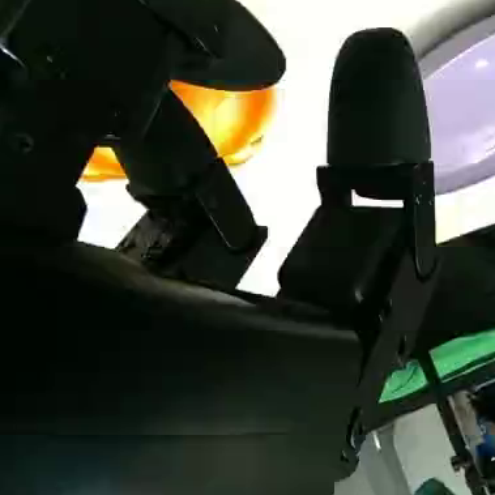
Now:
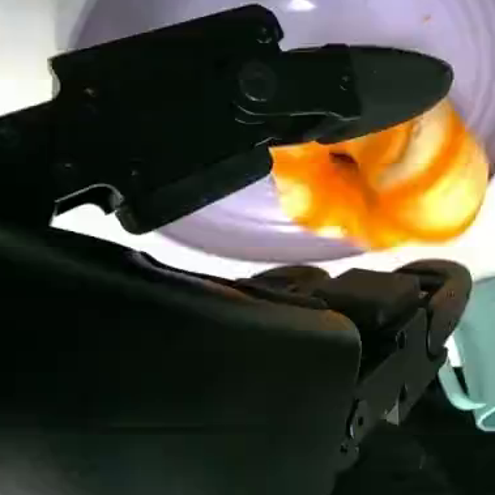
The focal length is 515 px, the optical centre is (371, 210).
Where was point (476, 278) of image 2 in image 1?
out of view
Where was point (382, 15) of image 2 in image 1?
out of view
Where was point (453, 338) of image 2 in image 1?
out of view
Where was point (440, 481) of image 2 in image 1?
out of view
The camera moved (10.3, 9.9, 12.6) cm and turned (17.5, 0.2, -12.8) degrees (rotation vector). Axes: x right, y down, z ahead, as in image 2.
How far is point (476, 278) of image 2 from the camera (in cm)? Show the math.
Same point in image 1: out of view, so can't triangulate
Depth ≈ 39.8 cm
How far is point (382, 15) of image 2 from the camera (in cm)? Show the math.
Same point in image 1: out of view, so can't triangulate
Depth ≈ 20.6 cm
